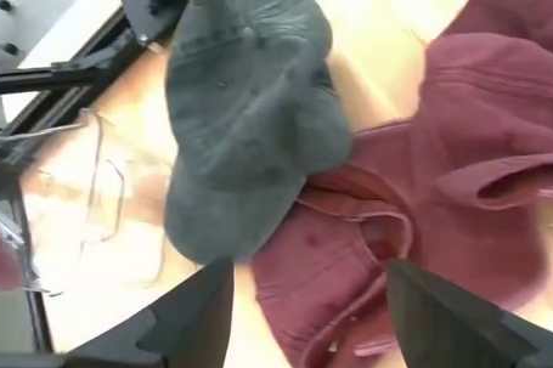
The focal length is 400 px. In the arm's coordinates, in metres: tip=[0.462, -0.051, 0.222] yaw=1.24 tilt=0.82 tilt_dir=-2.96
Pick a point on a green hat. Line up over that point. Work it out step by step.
Green hat: at (252, 122)
Where the gripper would land: (424, 331)
Gap right in the image ~ -0.077 m
Gap up in the image ~ 0.131 m
Image right, in the arm's axes = (cos(yaw), sin(yaw)) = (cos(1.24), sin(1.24)) = (0.325, 0.946)
Image up, in the arm's axes = (-sin(yaw), cos(yaw)) = (-0.946, 0.325)
Move = gap right * image right + gap up * image up = -0.077 * (0.325, 0.946) + 0.131 * (-0.946, 0.325) = (-0.149, -0.030) m
Target = tip + move = (0.462, -0.051) + (-0.149, -0.030) = (0.313, -0.081) m
Length of the move = sqrt((-0.149)**2 + (-0.030)**2) = 0.152 m
Lined up to begin with (within 0.02 m)? 0.152 >= 0.02, so no
